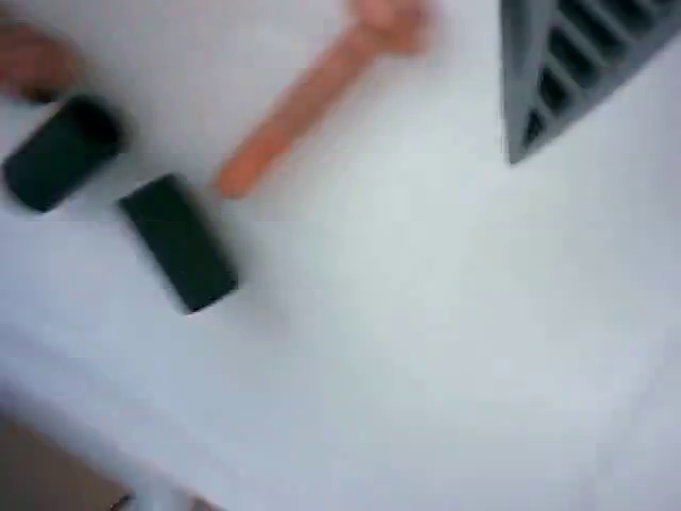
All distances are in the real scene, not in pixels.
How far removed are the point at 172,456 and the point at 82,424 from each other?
3.6cm

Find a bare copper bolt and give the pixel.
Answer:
(320, 89)

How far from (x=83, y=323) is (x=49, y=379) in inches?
0.91

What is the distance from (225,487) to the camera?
0.19 metres

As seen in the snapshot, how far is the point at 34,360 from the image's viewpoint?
18.1cm

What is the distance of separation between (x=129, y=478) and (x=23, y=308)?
0.07m

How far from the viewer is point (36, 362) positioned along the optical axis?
181 millimetres

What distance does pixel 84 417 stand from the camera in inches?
7.16

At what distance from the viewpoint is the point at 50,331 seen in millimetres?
185

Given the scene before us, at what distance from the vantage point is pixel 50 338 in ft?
0.61

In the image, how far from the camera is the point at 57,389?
181 mm

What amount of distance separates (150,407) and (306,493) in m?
0.07

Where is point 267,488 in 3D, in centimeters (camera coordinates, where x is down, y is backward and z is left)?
(9.7, -19.7, 2.5)

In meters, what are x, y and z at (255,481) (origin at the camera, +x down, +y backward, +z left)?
(0.094, -0.196, 0.030)

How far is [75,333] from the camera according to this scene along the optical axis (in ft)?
0.62
